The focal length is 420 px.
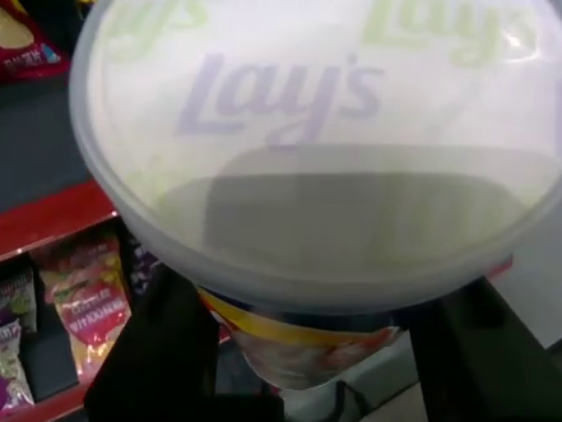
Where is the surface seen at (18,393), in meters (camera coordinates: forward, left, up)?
(0.632, 0.404, -0.281)

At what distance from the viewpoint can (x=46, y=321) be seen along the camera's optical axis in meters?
0.71

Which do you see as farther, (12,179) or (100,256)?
(100,256)

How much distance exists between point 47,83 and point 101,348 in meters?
0.42

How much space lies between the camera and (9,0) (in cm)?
42.8

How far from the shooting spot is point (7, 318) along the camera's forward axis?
27.93 inches

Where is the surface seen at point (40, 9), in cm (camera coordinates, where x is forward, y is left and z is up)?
(49.1, 28.6, 23.9)

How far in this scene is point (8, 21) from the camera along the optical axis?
420mm

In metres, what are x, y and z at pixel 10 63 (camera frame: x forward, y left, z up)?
(0.436, 0.285, 0.156)

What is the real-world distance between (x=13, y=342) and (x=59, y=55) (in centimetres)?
47.3

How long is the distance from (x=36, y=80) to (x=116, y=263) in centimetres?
38.0

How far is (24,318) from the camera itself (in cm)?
70.6

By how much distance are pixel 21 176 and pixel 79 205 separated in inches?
2.35

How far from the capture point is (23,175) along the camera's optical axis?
360mm

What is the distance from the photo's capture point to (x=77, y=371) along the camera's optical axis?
0.66m

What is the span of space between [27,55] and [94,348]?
0.45 meters

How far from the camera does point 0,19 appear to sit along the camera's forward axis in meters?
0.42

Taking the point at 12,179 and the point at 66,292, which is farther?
the point at 66,292

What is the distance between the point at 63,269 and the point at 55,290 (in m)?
0.04

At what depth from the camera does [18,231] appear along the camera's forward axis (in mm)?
346
